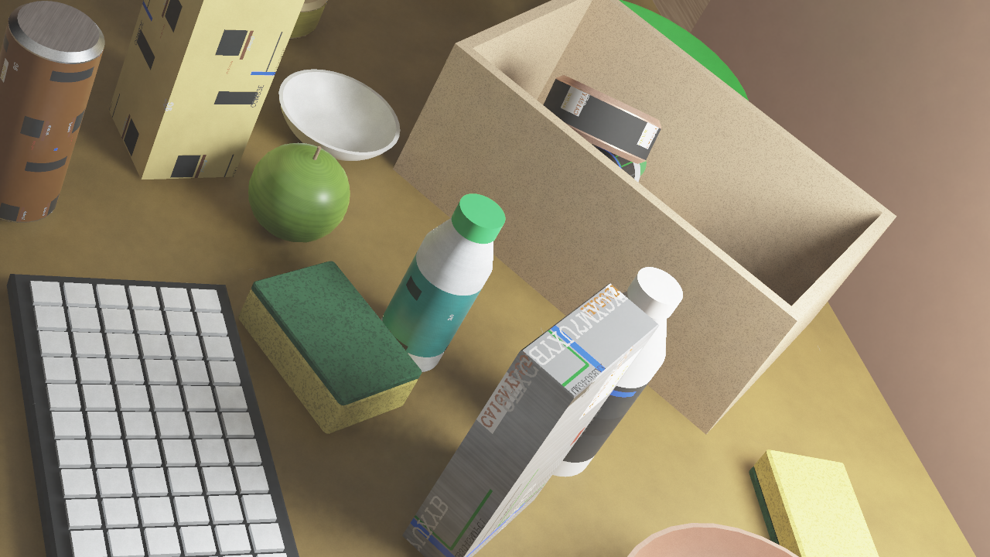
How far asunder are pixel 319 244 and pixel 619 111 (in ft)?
0.748

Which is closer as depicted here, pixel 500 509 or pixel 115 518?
pixel 115 518

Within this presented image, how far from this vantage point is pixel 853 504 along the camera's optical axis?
97.6 cm

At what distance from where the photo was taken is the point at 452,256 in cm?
87.0

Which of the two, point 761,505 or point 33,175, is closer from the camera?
point 33,175

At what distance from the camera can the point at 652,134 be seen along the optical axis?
3.375 ft

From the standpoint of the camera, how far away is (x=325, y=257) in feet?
3.181

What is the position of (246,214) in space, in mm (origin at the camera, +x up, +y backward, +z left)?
(43, -967, 167)

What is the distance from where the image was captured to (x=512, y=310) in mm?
1012

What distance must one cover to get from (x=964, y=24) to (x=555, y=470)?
59.0cm

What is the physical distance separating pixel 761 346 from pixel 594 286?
0.127 meters

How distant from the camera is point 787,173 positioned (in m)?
1.109

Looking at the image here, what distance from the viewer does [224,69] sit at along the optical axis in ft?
2.976

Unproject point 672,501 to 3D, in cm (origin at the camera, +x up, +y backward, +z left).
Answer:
(-14.6, -94.4, -11.6)

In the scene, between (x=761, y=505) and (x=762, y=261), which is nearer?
(x=761, y=505)

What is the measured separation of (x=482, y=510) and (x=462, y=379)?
0.553 feet

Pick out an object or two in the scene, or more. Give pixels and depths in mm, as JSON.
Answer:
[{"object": "sponge", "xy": [329, 345], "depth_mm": 865}, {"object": "bowl", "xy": [338, 114], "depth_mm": 1081}]

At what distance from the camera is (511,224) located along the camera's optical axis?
102.9 cm
